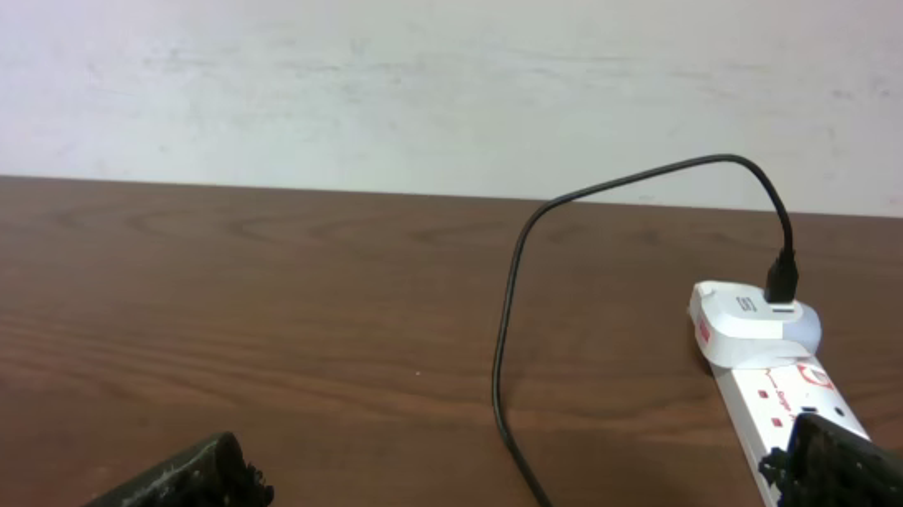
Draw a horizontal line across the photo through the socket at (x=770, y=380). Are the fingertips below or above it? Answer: Below
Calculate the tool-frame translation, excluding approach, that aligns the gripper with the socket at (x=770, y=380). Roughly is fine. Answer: Right by 0.16m and down by 0.12m
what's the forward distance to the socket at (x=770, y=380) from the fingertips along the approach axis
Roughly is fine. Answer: 0.20m
